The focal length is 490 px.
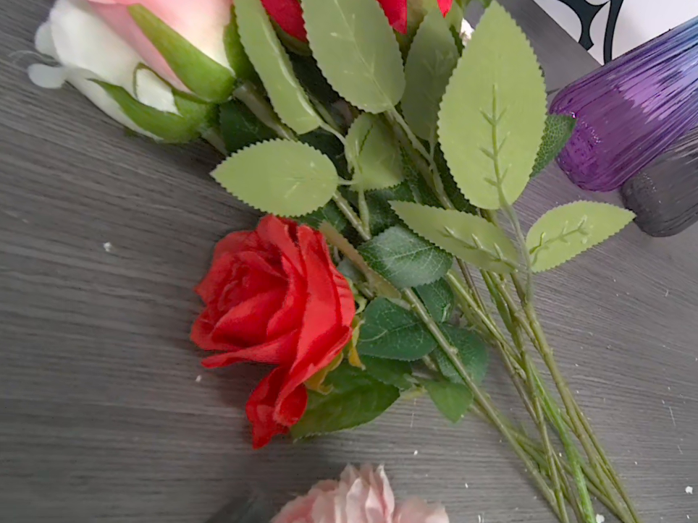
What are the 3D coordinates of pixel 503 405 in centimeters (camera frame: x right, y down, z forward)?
(9.5, 8.4, 28.8)

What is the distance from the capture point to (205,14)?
0.18 m

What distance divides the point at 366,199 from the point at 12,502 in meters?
0.14

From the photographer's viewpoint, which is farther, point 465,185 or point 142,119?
point 142,119

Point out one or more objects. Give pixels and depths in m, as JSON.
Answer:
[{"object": "single red rose", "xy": [274, 315], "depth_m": 0.188}]

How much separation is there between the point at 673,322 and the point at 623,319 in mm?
104

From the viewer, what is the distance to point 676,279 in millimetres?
487

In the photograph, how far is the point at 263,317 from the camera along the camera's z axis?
192mm

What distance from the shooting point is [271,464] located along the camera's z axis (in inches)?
8.61

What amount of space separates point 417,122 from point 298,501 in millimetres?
144

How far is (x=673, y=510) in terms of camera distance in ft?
1.10

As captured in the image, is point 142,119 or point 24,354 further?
point 142,119

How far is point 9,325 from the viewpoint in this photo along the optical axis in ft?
0.65

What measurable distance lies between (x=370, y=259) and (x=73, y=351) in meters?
0.11

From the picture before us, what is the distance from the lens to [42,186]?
21.9cm

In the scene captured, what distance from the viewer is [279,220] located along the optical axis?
0.21 meters

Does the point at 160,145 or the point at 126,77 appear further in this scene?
the point at 160,145

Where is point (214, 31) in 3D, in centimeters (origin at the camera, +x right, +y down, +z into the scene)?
(-4.3, -7.5, 18.7)
